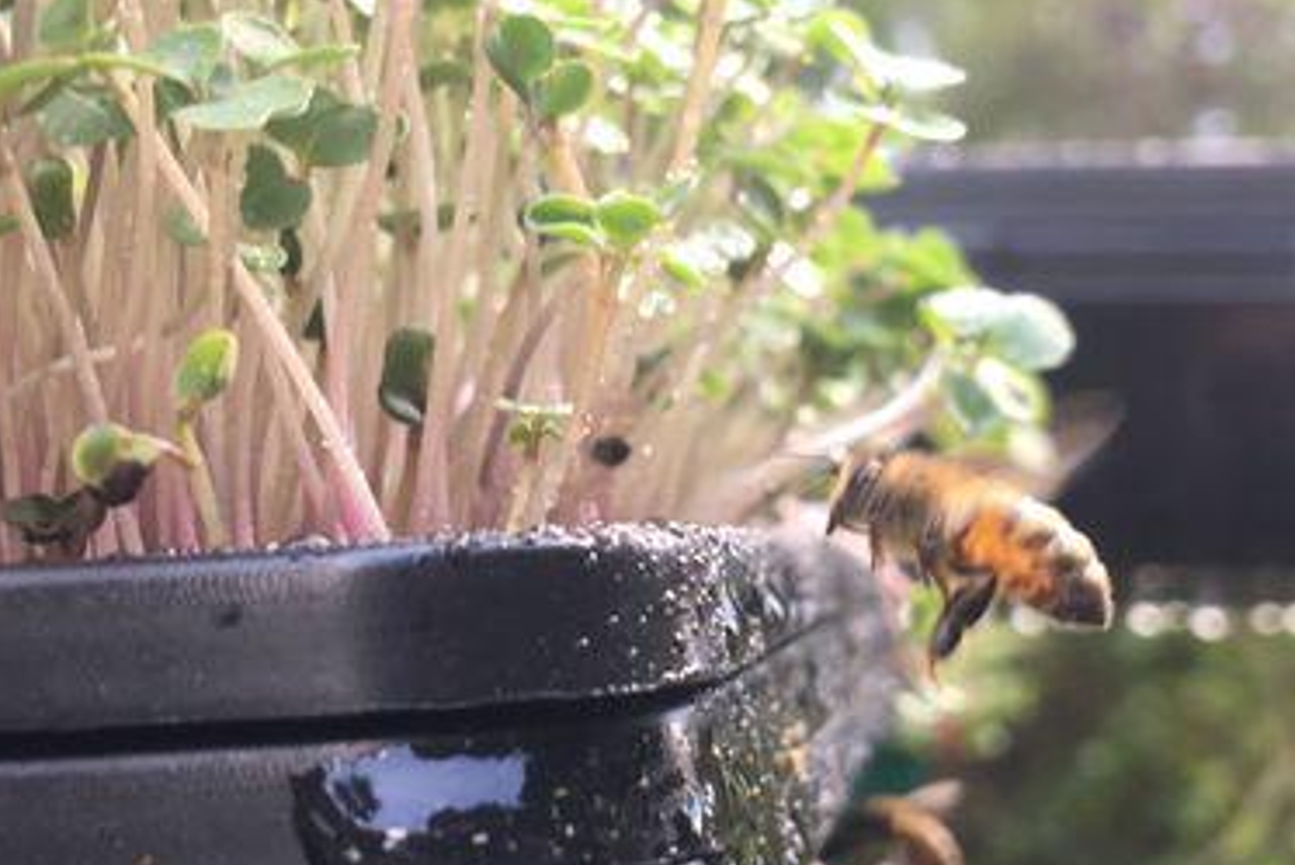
What's your best estimate of how long the bee in flight seen at x=970, y=543 is, in inches?
0.5 in

